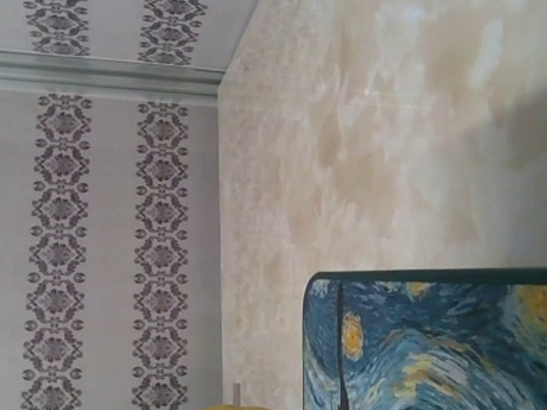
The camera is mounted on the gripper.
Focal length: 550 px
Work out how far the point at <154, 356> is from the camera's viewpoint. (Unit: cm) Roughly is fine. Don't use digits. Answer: Sixty-nine centimetres
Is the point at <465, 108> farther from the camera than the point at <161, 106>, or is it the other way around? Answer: The point at <161, 106>
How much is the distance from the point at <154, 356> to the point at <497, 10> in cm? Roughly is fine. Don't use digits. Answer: Sixty centimetres
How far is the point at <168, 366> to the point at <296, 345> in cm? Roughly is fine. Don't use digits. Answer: Thirty-four centimetres
